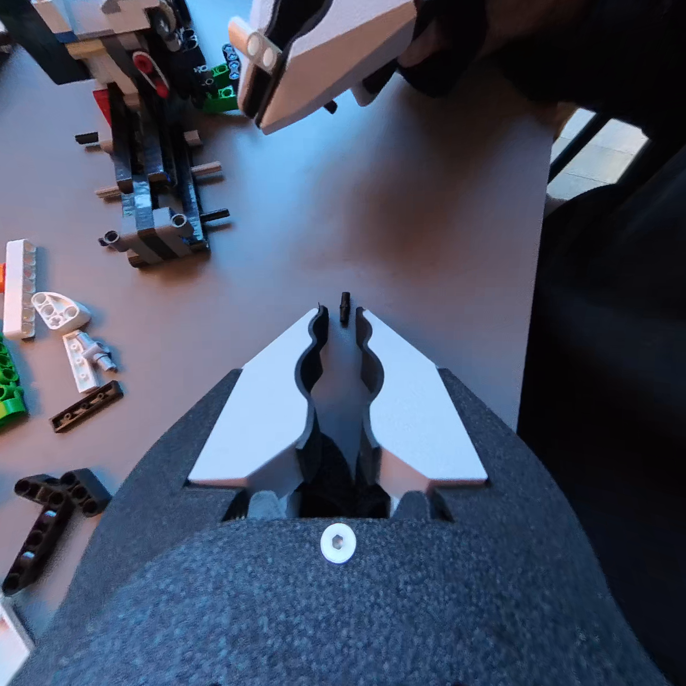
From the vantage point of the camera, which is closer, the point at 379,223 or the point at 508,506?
the point at 508,506

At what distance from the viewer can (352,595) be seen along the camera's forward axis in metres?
0.044

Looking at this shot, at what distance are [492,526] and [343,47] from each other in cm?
14.6

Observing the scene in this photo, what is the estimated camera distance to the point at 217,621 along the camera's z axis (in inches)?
1.63

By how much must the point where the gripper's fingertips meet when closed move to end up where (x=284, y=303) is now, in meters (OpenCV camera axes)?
(-0.031, -0.007, 0.002)

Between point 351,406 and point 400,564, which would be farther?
point 351,406

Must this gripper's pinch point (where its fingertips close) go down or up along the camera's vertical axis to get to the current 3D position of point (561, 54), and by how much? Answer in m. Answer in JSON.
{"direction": "up", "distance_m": 0.154}

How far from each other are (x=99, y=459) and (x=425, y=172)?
23.3 centimetres

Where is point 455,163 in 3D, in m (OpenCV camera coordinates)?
(0.070, -0.113, 0.180)

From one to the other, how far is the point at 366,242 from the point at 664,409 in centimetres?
16.1

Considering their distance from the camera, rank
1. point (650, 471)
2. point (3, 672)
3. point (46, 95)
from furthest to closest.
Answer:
point (46, 95), point (650, 471), point (3, 672)

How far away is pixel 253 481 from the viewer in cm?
6.4

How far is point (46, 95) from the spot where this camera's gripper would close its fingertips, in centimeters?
24.0

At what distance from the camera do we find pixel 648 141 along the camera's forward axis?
0.260m

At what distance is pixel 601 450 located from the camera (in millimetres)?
151

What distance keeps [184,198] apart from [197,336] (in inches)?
3.06

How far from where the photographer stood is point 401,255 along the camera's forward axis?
6.45 inches

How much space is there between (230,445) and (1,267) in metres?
0.178

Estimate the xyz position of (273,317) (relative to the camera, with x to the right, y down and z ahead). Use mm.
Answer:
(-37, -14, 153)

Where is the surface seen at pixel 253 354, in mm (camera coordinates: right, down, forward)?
(-46, 6, 148)

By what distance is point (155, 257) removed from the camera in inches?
5.98

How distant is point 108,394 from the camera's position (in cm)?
14.0

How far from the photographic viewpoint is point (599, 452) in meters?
0.152

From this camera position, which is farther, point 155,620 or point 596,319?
point 596,319

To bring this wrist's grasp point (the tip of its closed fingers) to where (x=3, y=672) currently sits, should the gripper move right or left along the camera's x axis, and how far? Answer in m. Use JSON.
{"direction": "left", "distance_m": 0.127}

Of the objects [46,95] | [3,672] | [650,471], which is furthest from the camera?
[46,95]

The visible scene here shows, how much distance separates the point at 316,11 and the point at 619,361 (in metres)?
0.203
